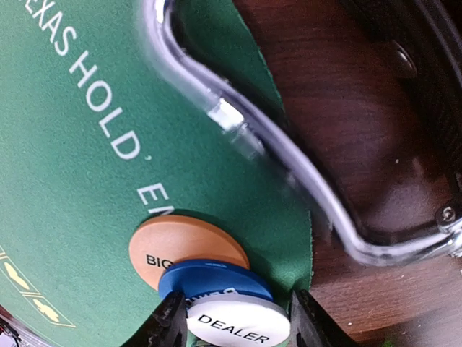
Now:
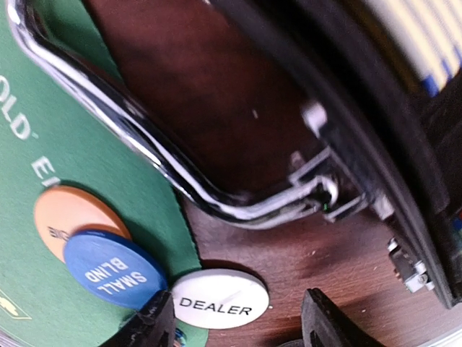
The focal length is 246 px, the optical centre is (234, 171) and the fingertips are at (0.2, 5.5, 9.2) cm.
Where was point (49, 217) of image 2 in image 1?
[150, 245]
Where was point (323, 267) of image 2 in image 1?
[399, 287]
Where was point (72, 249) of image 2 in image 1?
[173, 277]
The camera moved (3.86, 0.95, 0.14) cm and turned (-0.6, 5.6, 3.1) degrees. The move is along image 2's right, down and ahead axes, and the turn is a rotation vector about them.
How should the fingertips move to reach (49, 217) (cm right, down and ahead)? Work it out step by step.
In image 1: (150, 245)
Lens distortion: too large to triangulate
Depth ≈ 8.1 cm
Right of the camera ≈ -7.7 cm
Down from the camera ≈ 1.9 cm
From the fingertips = (right, down, depth) - fingertips = (-7.7, 1.9, 8.1) - (0.2, 5.5, 9.2) = (-7.9, -3.6, -1.1) cm
Would the fingertips close on that exact spot? no
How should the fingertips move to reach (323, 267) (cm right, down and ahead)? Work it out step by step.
In image 1: (399, 287)
Lens distortion: too large to triangulate
Depth ≈ 9.7 cm
Right of the camera ≈ 3.9 cm
Down from the camera ≈ 4.2 cm
From the fingertips = (right, down, depth) - fingertips = (3.9, 4.2, 9.7) - (0.2, 5.5, 9.2) = (3.7, -1.3, 0.5) cm
Would the fingertips close on that exact spot? maybe
